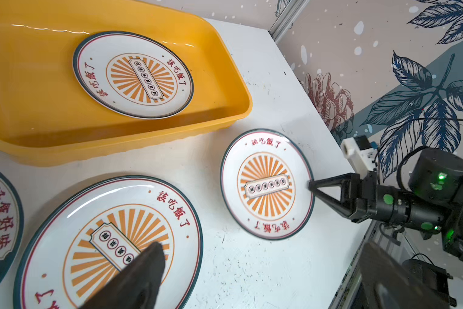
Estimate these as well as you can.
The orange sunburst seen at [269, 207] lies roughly 10 inches from the fingertips.
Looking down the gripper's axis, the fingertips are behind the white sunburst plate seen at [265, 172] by 9 inches.
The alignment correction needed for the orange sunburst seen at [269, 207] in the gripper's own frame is 1 inch to the right and 7 inches down.
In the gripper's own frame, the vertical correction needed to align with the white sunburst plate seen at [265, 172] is 5 inches down.
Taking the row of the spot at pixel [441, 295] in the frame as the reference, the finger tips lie above it.
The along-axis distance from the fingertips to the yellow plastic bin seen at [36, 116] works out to 7 inches.
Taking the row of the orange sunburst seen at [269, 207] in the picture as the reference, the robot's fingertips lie below it.
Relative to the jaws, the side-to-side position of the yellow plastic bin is 11 inches to the left.
